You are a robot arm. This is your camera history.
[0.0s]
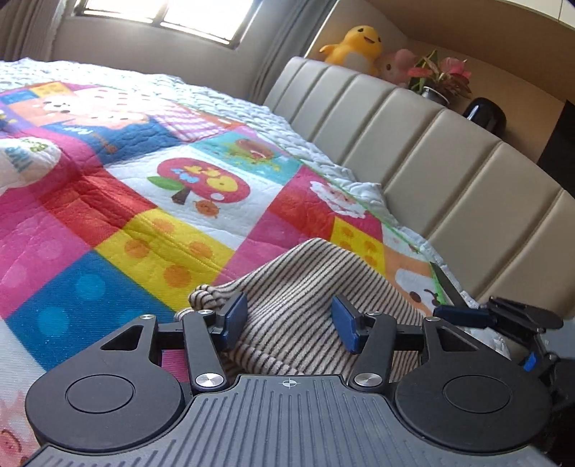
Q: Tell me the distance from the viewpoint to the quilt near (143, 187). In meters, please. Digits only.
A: 0.267
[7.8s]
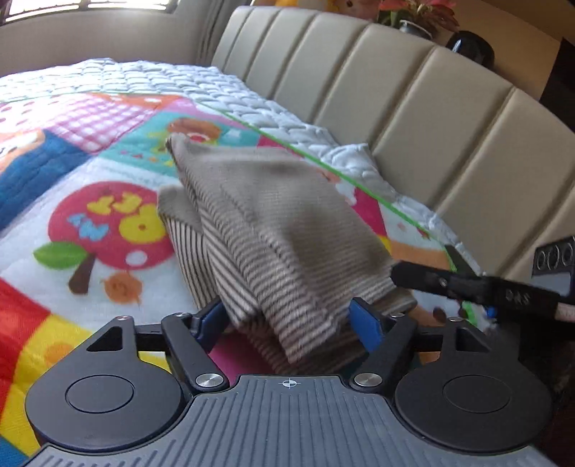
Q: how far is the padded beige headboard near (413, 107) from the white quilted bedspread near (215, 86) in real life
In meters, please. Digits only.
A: 0.544
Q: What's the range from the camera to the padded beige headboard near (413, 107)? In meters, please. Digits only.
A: 0.449
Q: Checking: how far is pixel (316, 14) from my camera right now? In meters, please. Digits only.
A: 0.575
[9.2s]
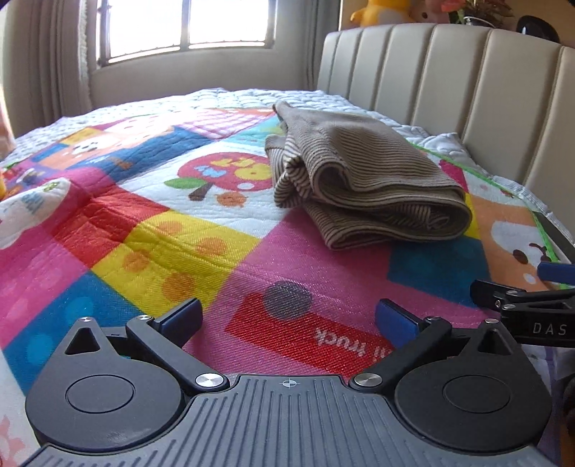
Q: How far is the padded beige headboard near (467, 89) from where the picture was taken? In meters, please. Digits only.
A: 0.427
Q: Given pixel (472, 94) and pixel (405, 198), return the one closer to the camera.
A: pixel (405, 198)
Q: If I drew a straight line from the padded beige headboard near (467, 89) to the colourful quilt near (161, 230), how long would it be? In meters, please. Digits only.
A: 0.631
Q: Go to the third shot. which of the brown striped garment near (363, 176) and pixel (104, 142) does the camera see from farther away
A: pixel (104, 142)
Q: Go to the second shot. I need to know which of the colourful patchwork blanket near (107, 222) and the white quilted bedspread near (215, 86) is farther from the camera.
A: white quilted bedspread
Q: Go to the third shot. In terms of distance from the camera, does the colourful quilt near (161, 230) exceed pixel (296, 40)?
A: no
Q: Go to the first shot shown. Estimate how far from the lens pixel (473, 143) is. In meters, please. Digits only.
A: 0.493
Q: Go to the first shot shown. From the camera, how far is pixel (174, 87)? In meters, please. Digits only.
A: 0.824
